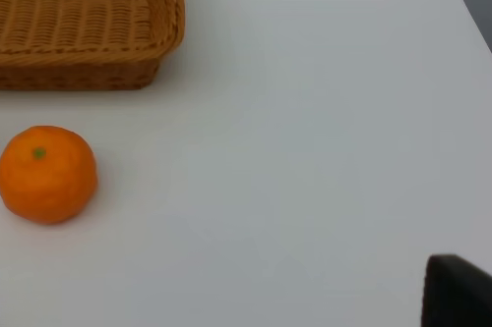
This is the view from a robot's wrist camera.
The tan basket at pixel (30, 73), relative to the gripper: left side or right side?
left

Would the tan basket remain out ahead of the end effector after it moves 0.9 m forward? Reply YES or NO.
NO

